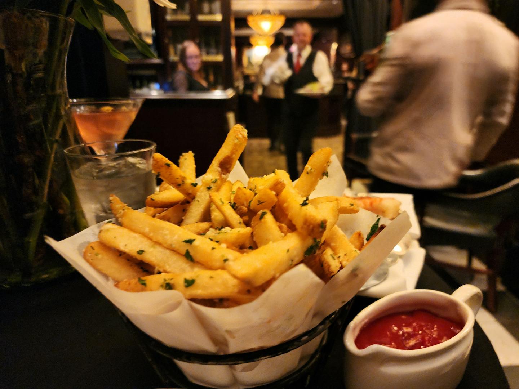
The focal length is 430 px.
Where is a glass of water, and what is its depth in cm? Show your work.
Pixel: (111, 175)
Endpoints: (75, 187), (151, 161)
Size in the image = sqrt((151 - 75)^2 + (187 - 161)^2) = 80 px
True size: about 8.1 cm
Distance from the camera = focal length * true size / size in the image = 430 * 8.1 / 80 = 43.5 cm
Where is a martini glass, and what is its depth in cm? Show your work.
Pixel: (103, 119)
Endpoints: (76, 124), (138, 111)
Size in the image = sqrt((138 - 76)^2 + (124 - 111)^2) = 63 px
True size: about 8.3 cm
Distance from the camera = focal length * true size / size in the image = 430 * 8.3 / 63 = 56.7 cm
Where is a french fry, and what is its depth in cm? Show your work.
Pixel: (194, 285)
Endpoints: (117, 282), (260, 290)
Size in the image = sqrt((260 - 117)^2 + (290 - 282)^2) = 143 px
True size: about 9.5 cm
Distance from the camera = focal length * true size / size in the image = 430 * 9.5 / 143 = 28.6 cm
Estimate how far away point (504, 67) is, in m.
0.800
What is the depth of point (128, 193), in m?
0.449
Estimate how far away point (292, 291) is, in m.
0.274
